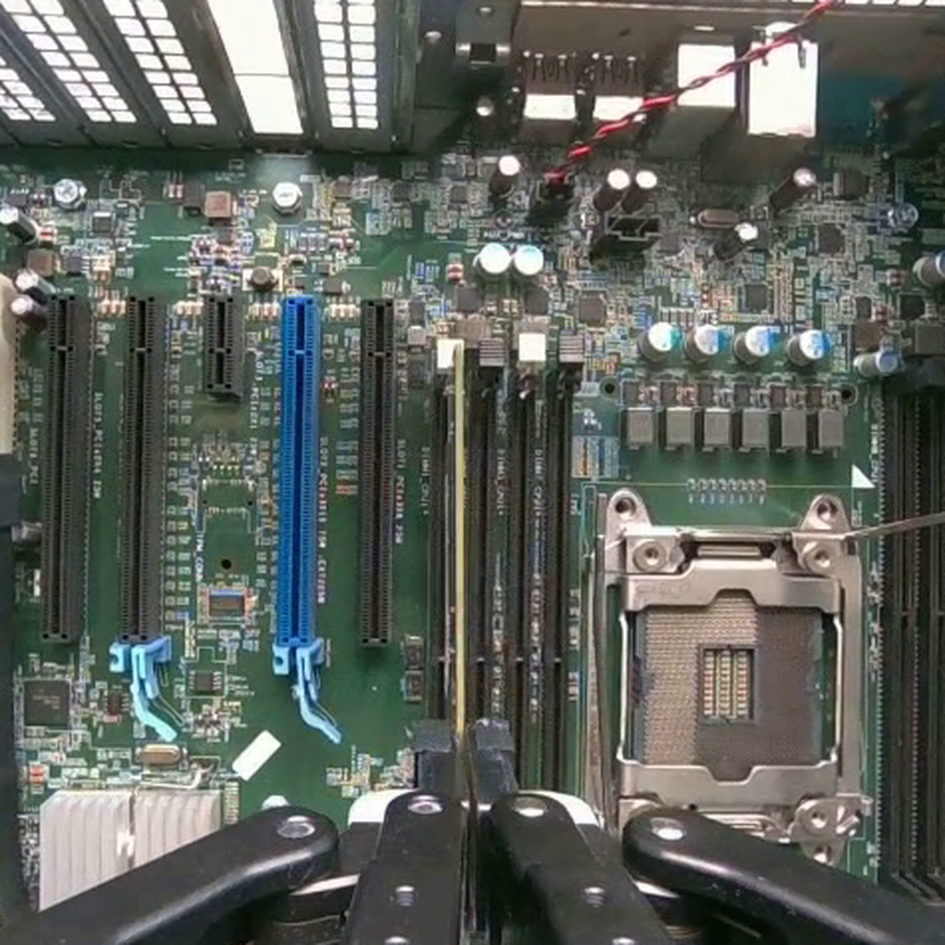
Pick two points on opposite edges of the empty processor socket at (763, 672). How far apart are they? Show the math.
Physical size ≈ 6.8 cm
Endpoints: (619, 677), (864, 670)
Apparent size = √((864 − 619)² + (677 − 670)²) = 245 px
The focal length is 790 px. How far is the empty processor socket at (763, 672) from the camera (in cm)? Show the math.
Depth = focal length × physical size ÷ apparent size = 790 × 6.8 ÷ 245 = 21.9 cm
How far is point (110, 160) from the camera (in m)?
0.211
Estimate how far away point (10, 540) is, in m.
0.195
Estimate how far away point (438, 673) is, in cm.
20.9
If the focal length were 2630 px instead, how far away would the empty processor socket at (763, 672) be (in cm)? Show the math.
Depth = focal length × physical size ÷ apparent size = 2630 × 6.8 ÷ 245 = 73.0 cm
